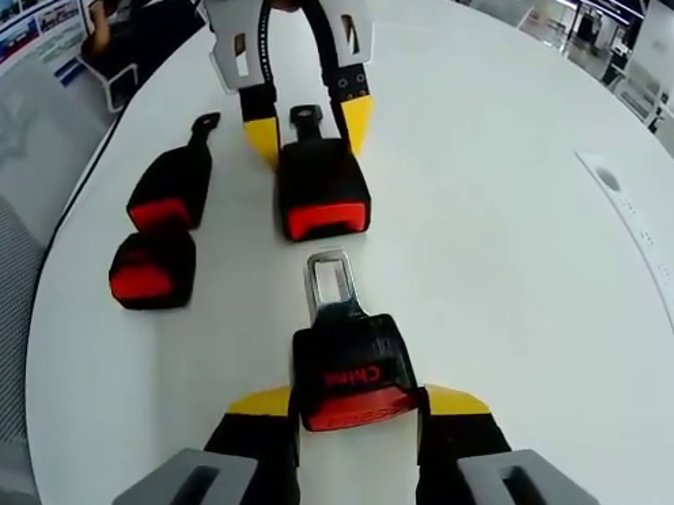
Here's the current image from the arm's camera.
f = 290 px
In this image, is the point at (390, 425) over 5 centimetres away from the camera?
yes
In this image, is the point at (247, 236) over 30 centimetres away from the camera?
no
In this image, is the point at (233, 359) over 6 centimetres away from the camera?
yes
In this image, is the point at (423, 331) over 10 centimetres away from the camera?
yes
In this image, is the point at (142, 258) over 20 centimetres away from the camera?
no
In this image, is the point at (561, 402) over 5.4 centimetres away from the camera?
yes
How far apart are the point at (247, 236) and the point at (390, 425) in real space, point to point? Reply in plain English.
Close to 13.5 centimetres.
